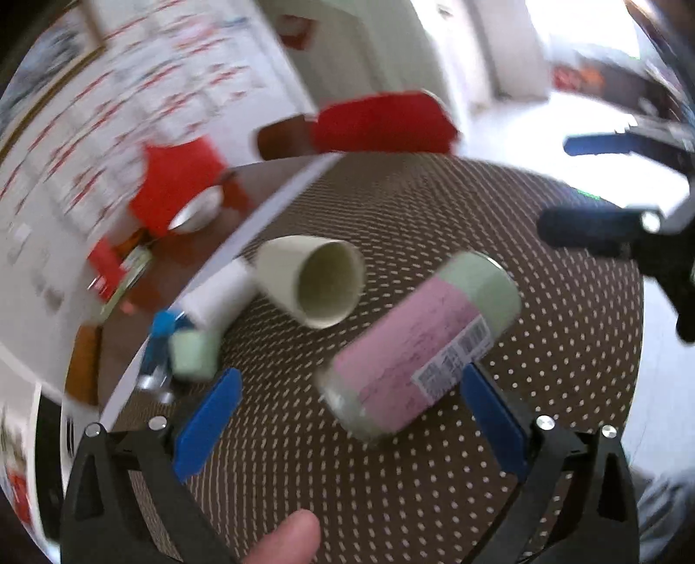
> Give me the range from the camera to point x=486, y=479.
129 millimetres
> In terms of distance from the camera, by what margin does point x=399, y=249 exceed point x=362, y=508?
141 millimetres
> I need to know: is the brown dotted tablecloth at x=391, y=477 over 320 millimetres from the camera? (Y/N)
N
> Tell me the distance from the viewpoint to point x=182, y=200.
861 millimetres
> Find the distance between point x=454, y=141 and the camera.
450 millimetres
